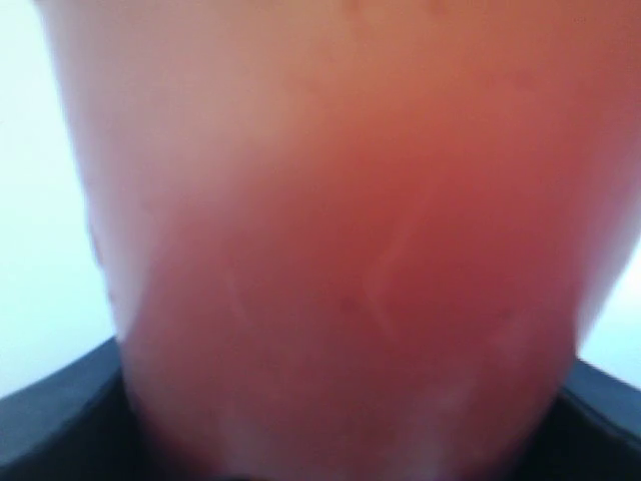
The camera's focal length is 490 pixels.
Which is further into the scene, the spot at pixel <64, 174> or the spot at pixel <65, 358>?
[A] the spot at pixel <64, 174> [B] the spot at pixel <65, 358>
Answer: [A] the spot at pixel <64, 174>
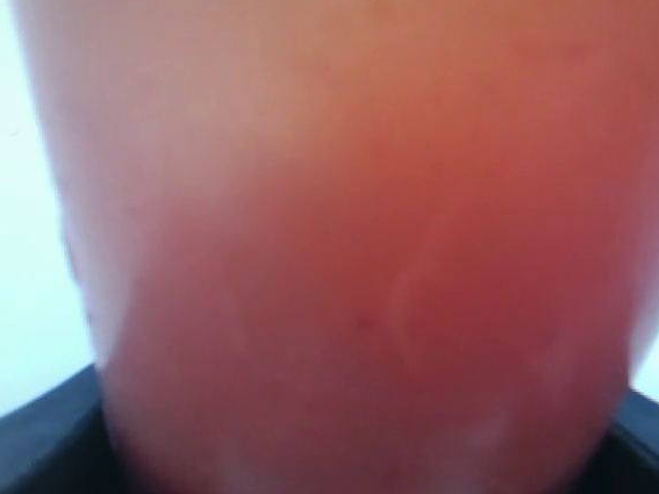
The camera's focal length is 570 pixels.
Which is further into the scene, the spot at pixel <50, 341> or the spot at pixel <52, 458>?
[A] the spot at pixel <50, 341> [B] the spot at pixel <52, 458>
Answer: [A] the spot at pixel <50, 341>
